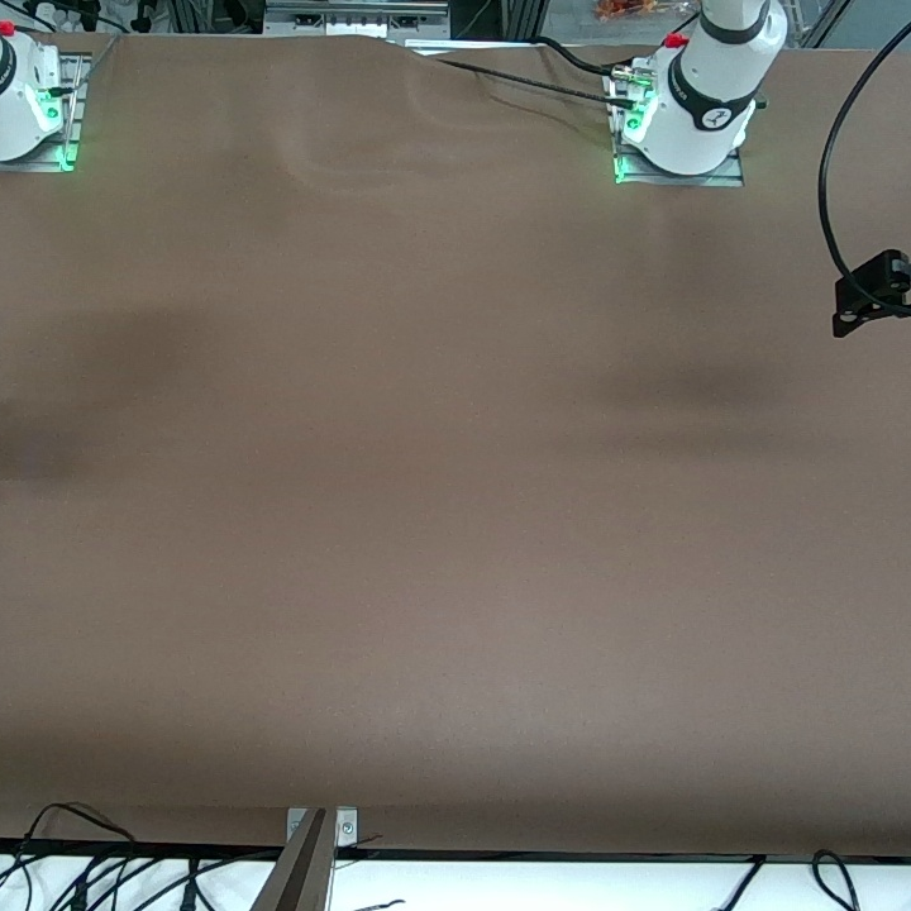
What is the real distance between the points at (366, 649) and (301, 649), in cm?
8.0
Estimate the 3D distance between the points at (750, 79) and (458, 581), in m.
0.765
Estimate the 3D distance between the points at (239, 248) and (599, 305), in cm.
52.3
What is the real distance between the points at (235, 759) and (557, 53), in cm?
115.8
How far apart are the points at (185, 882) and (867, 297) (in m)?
0.883
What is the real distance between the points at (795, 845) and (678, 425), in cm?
52.3
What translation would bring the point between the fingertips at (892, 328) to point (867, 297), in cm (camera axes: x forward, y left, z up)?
-7.1, 6.7, 1.2
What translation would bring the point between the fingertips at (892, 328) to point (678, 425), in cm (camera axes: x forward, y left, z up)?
42.6, 0.2, -6.6
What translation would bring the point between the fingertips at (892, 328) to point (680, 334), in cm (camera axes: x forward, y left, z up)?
46.9, -1.7, 6.3
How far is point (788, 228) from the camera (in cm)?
121.2
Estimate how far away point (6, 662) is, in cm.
101.8
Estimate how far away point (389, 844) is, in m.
0.953
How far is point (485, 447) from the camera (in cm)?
111.3
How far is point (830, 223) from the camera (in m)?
1.216
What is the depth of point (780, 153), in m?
1.256
